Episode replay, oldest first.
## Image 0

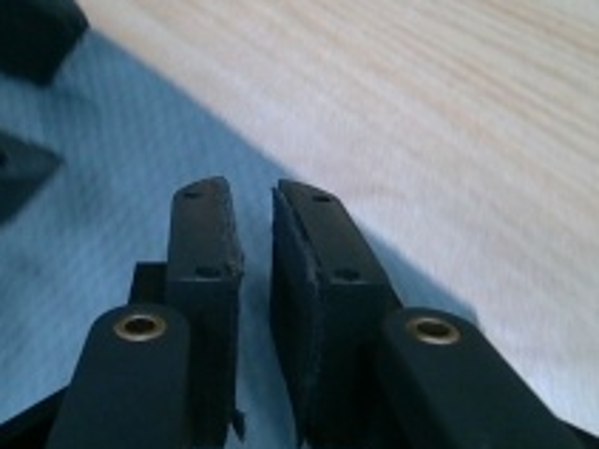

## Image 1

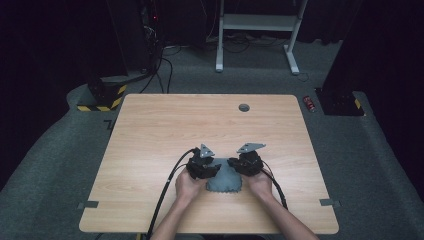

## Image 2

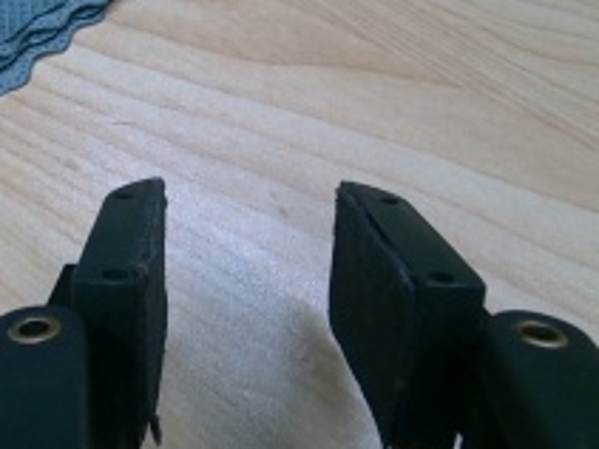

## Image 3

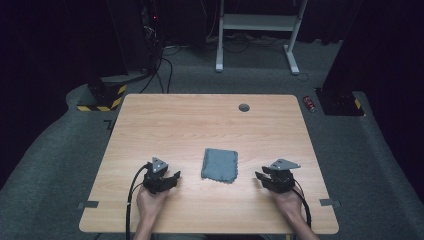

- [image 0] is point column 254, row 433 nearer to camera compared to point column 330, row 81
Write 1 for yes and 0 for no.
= 1
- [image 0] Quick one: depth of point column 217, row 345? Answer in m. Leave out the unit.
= 0.074
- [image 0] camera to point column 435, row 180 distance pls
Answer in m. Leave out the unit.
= 0.140
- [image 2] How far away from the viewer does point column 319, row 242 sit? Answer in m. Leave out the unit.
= 0.129
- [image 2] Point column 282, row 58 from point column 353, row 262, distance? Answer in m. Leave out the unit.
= 0.078
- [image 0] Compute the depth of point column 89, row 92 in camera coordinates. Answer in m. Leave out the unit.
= 0.148
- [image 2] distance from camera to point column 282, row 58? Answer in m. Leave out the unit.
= 0.153
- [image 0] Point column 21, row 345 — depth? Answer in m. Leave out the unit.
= 0.110
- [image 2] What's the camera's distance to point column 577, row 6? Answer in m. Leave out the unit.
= 0.175
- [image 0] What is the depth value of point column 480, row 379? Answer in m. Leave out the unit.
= 0.064
